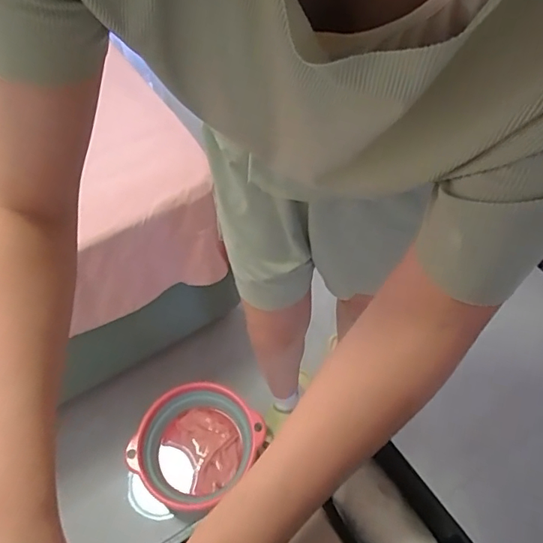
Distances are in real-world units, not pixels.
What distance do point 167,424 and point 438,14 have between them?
1108 mm

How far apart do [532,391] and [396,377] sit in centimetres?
112.1

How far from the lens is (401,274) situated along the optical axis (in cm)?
32.5

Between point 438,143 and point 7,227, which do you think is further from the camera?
point 7,227

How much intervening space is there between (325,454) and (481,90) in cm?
23.2

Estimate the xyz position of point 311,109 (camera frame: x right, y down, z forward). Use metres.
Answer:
(0.024, -0.097, 0.284)

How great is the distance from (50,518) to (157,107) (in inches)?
30.06

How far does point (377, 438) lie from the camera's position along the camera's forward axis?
31.6cm

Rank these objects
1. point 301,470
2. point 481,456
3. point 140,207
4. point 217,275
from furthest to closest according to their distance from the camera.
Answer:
point 481,456 > point 217,275 > point 140,207 > point 301,470

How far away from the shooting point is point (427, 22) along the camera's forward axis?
0.248 m

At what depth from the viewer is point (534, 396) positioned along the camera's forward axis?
48.33 inches

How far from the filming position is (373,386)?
0.313m

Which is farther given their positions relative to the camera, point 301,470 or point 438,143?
point 301,470

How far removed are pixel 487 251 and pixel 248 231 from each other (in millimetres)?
419

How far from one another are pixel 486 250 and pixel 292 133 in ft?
0.478

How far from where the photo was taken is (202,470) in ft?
3.648

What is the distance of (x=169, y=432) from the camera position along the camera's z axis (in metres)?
1.169

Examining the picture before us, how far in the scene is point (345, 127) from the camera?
27.6cm

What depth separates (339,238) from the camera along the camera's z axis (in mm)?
632

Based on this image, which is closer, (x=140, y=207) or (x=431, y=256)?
(x=431, y=256)

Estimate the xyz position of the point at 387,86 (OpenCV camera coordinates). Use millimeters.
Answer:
(56, -90, 229)

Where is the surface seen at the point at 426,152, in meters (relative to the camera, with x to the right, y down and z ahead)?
(0.084, -0.065, 0.258)

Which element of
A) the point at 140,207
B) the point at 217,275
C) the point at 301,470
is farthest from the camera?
the point at 217,275
